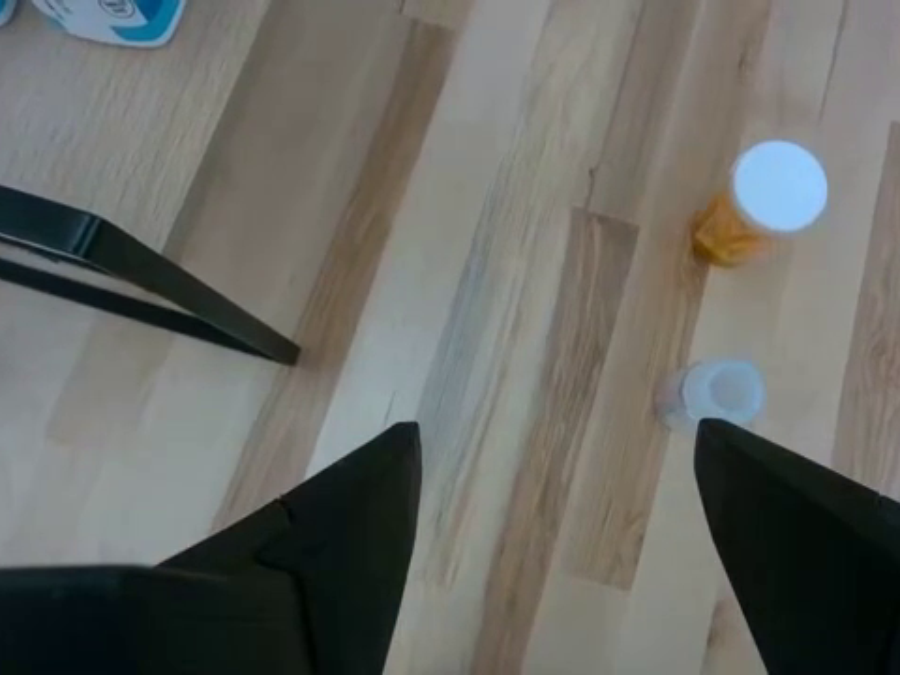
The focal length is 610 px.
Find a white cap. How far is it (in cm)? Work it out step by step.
Position in the image: (779, 180)
Opposite edges: (732, 186), (827, 186)
Span in pixels = 827 - 732 = 95 px
True span ≈ 4.6 cm
Distance = focal length × true span / span in pixels = 610 × 4.6 / 95 = 29.5 cm
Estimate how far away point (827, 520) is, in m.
0.069
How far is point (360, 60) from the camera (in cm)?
35.2
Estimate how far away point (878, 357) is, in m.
0.339
